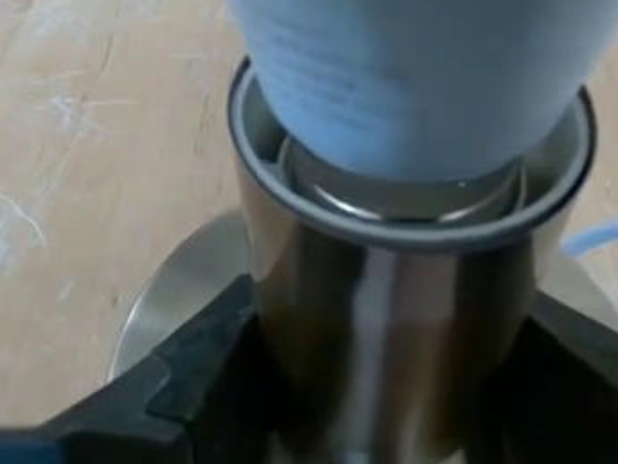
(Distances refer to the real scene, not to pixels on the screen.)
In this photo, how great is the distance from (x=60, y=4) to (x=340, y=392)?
0.169 m

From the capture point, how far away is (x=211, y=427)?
6.4 centimetres

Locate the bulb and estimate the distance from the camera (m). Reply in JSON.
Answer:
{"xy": [446, 8], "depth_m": 0.042}

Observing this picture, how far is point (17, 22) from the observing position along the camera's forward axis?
18.4 cm

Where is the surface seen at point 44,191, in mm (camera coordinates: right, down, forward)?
(-68, -11, 152)

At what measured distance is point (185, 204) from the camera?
15.4 centimetres

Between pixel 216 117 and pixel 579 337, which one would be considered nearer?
pixel 579 337

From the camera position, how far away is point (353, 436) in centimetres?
8.6

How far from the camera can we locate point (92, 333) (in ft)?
0.440

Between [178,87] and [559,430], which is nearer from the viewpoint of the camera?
[559,430]

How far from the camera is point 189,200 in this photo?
0.507ft

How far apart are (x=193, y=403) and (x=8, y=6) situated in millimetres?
177

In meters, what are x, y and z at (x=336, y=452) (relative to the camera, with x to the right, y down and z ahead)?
(0.004, 0.033, 0.091)

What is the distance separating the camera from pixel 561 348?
0.240 feet

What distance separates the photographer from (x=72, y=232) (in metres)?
0.147

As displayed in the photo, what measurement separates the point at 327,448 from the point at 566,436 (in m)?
0.035

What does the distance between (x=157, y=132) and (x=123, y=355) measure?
6.7cm

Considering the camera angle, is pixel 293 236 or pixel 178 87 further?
pixel 178 87
